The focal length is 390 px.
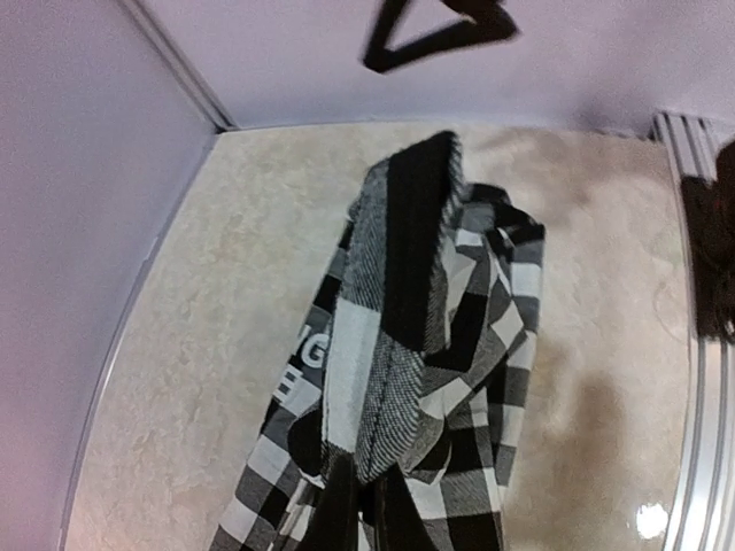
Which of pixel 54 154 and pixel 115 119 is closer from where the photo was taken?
pixel 54 154

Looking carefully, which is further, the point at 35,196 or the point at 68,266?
the point at 68,266

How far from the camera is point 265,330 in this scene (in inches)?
17.08

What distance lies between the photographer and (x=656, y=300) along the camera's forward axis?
1.040ft

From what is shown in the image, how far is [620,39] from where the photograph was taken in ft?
1.112

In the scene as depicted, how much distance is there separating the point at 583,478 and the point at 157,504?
46.5 cm

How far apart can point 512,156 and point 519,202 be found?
0.229 feet

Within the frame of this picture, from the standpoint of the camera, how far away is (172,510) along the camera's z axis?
1.190 feet

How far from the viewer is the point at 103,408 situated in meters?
0.456

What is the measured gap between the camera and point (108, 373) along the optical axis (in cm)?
48.1

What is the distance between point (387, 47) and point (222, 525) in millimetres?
428

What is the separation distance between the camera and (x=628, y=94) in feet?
1.321

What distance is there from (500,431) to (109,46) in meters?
0.705

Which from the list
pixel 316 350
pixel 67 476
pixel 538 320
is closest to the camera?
pixel 538 320

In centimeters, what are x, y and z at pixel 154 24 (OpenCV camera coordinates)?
(-33.6, -39.2, 47.8)

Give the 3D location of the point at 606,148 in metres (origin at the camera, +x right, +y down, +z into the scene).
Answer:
(0.301, -0.150, 0.407)

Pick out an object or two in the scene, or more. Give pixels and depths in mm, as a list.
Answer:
- shirt (402, 310): 79 mm

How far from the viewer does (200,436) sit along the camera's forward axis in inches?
15.60
